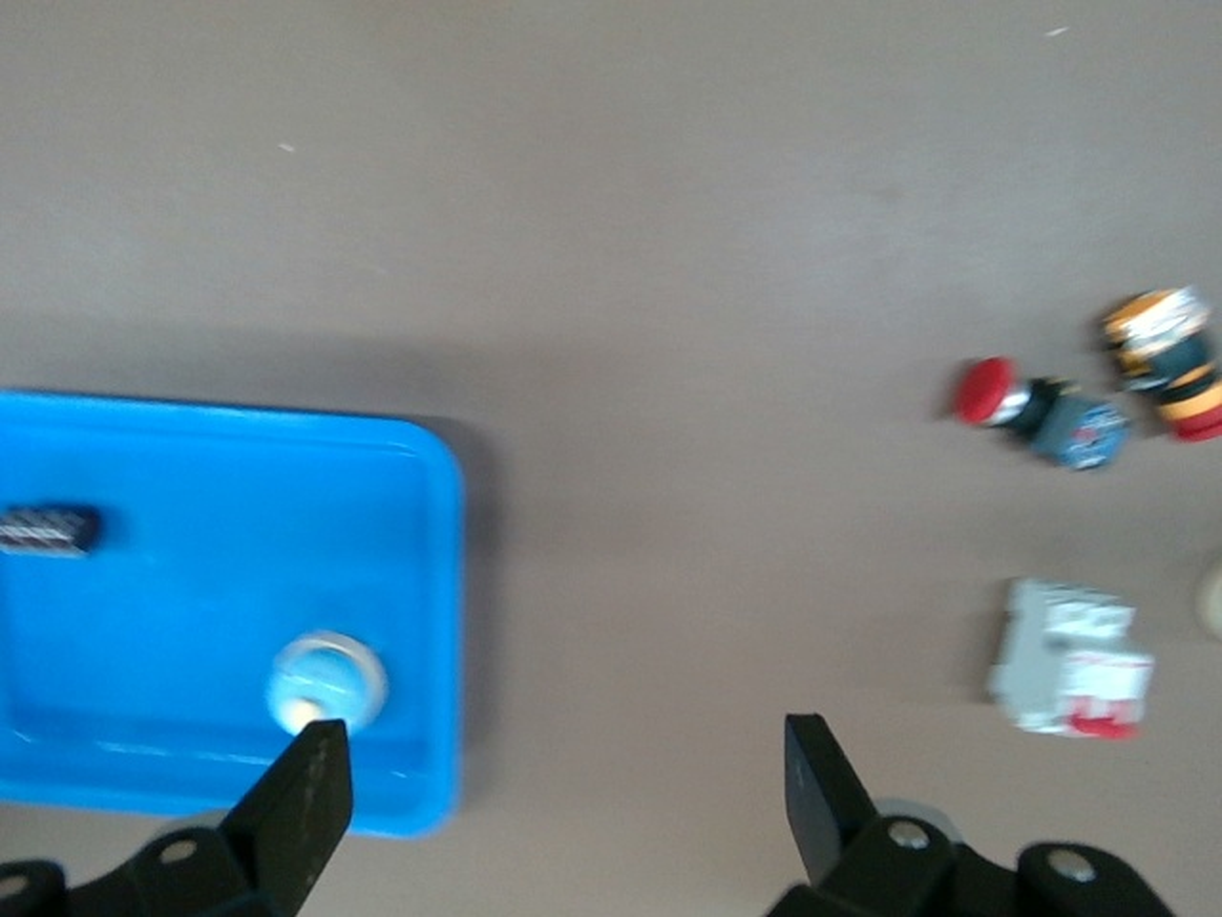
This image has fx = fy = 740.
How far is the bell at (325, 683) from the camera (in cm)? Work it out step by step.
Actual size ≈ 6.8 cm
Opposite edges: (269, 685), (388, 681)
Apparent size = √((388 − 269)² + (685 − 681)²) = 119 px
Depth = focal length × actual size / apparent size = 740 × 6.8 / 119 = 42.3 cm
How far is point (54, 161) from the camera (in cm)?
40.8
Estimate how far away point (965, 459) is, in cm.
41.6
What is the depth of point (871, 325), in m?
0.403
